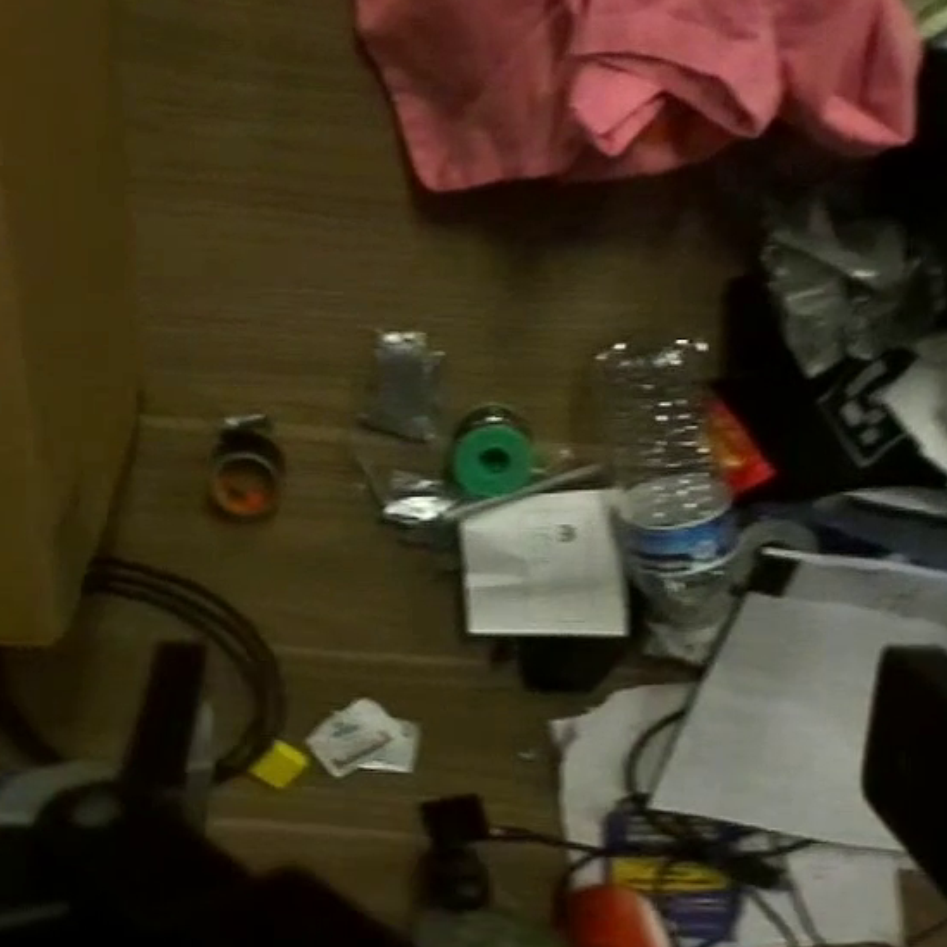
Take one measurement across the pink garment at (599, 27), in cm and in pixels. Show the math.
Real size ≈ 25.4 cm
Endpoints: (364, 46), (899, 3)
Size in the image = √((899 - 364)² + (46 - 3)²) = 537 px
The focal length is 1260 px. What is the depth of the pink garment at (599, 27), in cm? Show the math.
Distance from the camera = focal length × real size / size in the image = 1260 × 25.4 / 537 = 59.6 cm
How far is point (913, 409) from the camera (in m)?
0.712
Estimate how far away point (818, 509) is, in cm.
77.0
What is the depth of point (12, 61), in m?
0.469
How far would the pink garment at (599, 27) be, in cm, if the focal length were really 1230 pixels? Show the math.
Distance from the camera = focal length × real size / size in the image = 1230 × 25.4 / 537 = 58.2 cm
